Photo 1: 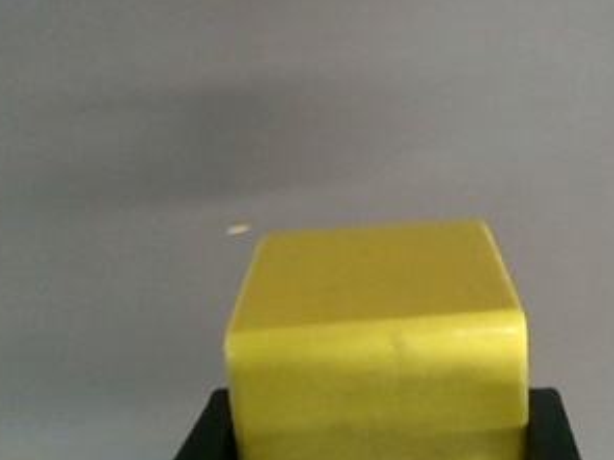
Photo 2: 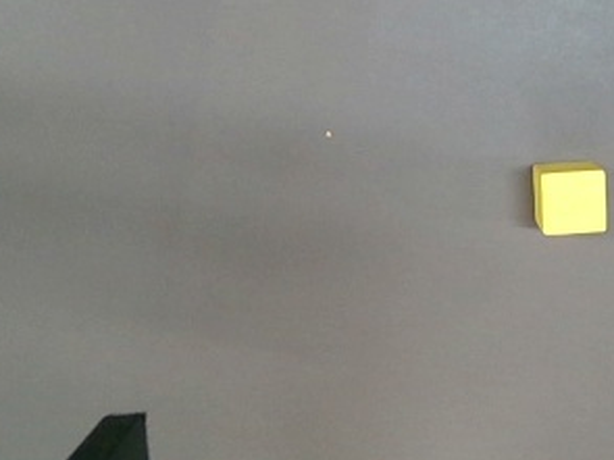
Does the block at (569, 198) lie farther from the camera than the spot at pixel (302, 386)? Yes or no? No.
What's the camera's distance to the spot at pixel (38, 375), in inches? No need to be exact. 30 inches.
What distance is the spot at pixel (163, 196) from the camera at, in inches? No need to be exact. 27 inches.
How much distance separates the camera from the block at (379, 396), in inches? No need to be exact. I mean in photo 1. 5 inches.
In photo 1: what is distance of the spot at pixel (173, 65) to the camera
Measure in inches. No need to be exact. 14 inches.
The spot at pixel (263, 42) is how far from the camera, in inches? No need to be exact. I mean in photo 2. 26 inches.
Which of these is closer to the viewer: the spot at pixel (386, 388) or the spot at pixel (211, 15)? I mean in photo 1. The spot at pixel (386, 388).
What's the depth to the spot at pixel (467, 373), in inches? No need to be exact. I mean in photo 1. 5 inches.
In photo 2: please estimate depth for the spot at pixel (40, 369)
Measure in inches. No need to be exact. 29 inches.
